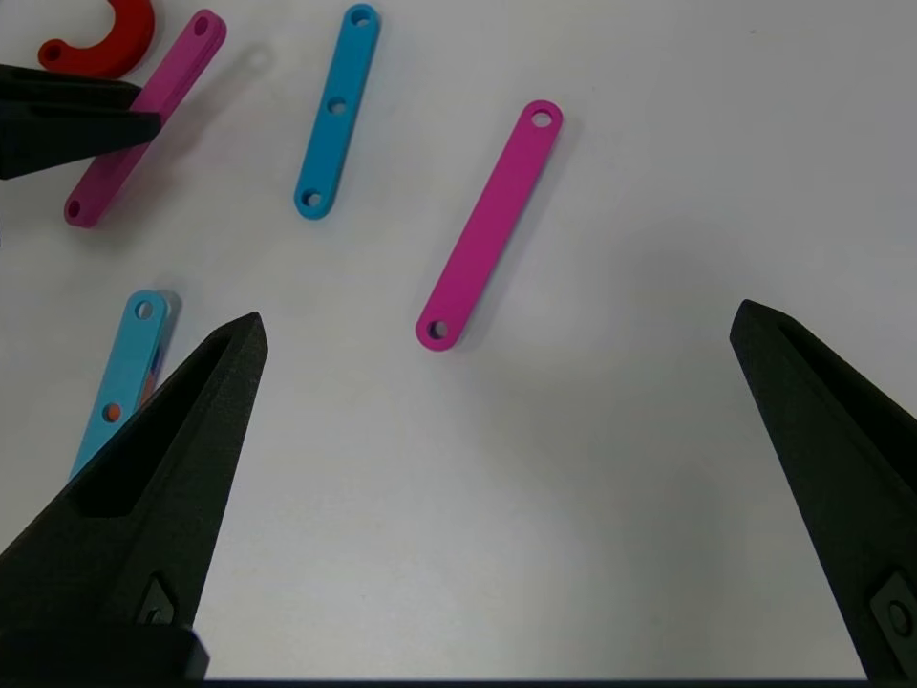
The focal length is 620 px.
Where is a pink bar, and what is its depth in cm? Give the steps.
Pixel: (458, 292)
Opposite edges: (429, 348), (552, 102)
Span in pixels = √((552 − 429)² + (348 − 102)²) = 275 px
Physical span ≈ 13.0 cm
Distance = focal length × physical span ÷ span in pixels = 620 × 13.0 ÷ 275 = 29.3 cm
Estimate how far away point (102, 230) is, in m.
0.318
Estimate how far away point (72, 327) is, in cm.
30.9
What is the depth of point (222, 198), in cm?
31.5
